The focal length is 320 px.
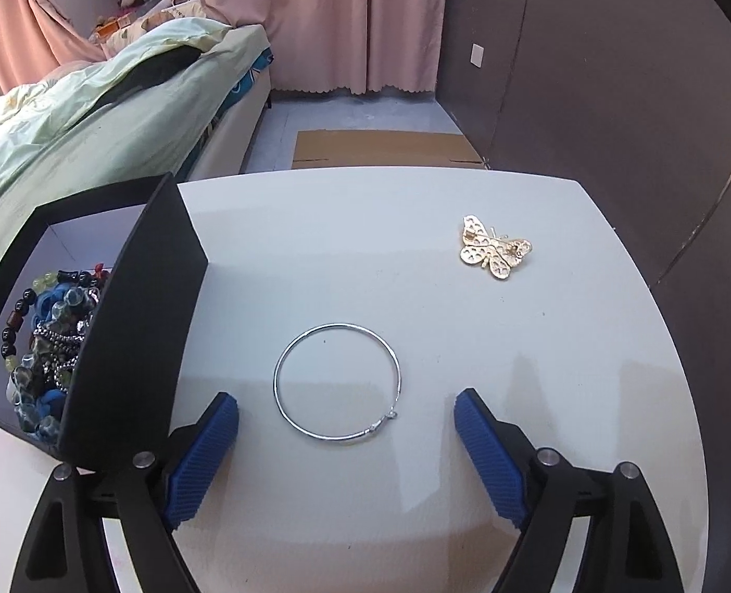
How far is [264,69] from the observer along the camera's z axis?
105.3cm

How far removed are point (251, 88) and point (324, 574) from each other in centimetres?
117.2

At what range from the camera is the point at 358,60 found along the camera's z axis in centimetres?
115.8

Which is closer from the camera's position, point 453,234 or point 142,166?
point 453,234

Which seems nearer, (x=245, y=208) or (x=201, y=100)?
(x=245, y=208)

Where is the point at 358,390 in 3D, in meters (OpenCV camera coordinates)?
(-0.002, 0.037, 0.121)

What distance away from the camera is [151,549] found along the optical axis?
0.120ft

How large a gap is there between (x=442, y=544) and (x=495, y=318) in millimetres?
101

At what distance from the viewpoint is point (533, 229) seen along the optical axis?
0.180m

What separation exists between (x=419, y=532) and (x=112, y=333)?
0.123 m

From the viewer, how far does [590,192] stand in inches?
21.95

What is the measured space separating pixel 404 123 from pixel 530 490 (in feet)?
4.594

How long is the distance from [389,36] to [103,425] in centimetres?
159.0

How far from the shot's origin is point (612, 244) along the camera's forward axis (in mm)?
179

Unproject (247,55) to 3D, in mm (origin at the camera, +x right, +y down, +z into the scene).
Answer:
(-364, -787, 765)

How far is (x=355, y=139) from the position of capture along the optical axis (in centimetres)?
110.9

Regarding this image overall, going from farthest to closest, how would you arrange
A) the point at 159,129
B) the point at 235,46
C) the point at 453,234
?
1. the point at 235,46
2. the point at 159,129
3. the point at 453,234

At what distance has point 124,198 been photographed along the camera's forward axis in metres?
0.110

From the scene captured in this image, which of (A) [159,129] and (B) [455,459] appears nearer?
(B) [455,459]

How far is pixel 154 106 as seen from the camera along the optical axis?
357mm

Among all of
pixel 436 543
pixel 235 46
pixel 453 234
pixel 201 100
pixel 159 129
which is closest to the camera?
pixel 436 543

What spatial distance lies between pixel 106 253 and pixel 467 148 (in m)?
1.254

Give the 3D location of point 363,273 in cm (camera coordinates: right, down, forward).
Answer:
(-0.1, -1.1, 15.5)
